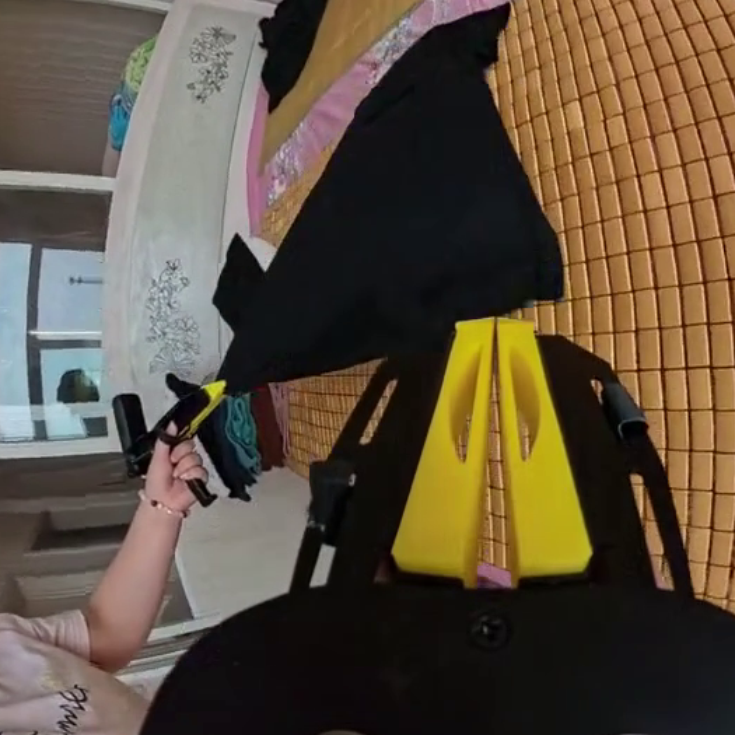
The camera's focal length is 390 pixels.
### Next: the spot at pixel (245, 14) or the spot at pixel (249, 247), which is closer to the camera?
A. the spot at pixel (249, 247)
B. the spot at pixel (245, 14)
A.

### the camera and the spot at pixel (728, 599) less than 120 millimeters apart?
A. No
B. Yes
A.

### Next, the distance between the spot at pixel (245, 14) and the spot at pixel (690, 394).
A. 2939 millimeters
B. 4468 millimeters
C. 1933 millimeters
C.

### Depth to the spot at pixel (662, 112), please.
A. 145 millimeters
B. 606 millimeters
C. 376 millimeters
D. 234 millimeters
D.

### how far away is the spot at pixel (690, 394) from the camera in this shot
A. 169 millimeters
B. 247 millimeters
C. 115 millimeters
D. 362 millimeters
B.

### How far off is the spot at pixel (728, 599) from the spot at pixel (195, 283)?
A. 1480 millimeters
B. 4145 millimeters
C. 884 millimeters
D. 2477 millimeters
A.

